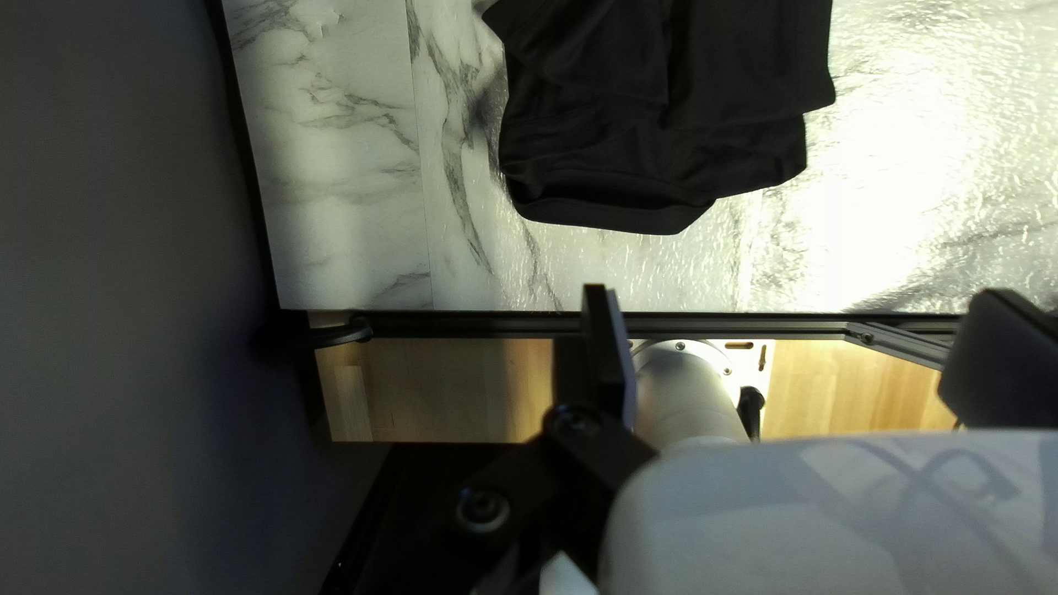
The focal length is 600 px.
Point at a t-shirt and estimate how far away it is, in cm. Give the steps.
Location: (667, 87)
Edge pixels: (503, 117), (802, 117)
Apparent size = 802 - 503 = 299 px
Real size ~ 24.8 cm
Depth = focal length * real size / apparent size = 600 * 24.8 / 299 = 49.8 cm
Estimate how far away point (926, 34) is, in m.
0.48
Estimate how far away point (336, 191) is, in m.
0.56
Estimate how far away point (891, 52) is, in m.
0.48
